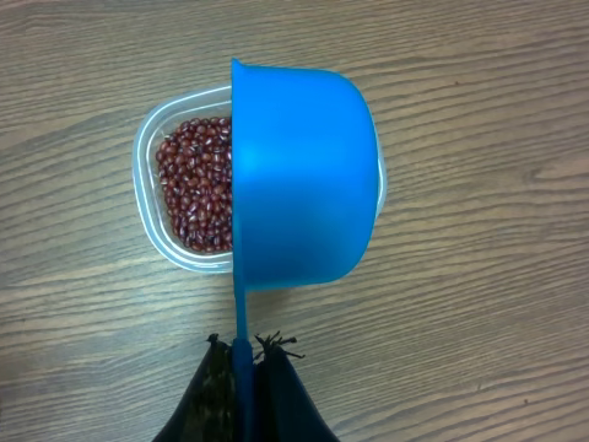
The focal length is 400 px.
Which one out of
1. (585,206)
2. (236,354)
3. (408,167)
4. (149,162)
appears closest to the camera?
(236,354)

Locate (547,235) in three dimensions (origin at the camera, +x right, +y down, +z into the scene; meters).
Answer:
(0.222, 0.012, 0.370)

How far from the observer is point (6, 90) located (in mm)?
293

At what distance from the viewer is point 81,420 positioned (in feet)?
0.948

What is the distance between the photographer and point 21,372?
0.283 meters

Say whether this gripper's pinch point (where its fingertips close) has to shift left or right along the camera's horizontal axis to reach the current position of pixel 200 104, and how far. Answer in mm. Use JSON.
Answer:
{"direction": "left", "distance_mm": 52}

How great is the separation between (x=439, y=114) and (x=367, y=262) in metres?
0.144

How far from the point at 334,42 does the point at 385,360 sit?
0.891ft

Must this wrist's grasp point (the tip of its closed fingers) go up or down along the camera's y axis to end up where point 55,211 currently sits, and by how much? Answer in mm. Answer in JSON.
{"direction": "up", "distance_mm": 42}

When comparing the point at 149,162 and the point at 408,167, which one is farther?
the point at 408,167

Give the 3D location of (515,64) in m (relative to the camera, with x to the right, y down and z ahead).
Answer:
(0.198, -0.141, 0.376)

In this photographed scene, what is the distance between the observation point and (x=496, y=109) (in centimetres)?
36.9

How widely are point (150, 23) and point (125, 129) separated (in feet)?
0.300

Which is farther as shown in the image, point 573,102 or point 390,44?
point 573,102

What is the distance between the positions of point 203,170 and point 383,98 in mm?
176

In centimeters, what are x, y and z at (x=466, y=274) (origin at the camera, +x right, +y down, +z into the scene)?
(14.6, 4.6, 35.4)

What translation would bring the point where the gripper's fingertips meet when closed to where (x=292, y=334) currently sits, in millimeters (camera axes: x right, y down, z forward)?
(7, 57, 228)

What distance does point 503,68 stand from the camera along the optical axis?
14.69 inches

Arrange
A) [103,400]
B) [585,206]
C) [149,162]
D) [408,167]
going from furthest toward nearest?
[585,206], [408,167], [103,400], [149,162]

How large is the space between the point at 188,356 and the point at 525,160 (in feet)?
1.101

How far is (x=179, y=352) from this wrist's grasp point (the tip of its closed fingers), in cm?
23.6

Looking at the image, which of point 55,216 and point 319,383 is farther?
point 319,383

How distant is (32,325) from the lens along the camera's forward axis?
0.286 meters

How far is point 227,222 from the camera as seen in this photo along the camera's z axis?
268 mm

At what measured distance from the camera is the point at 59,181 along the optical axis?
0.296 metres

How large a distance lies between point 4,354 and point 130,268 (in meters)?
0.114

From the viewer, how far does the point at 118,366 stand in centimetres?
29.6
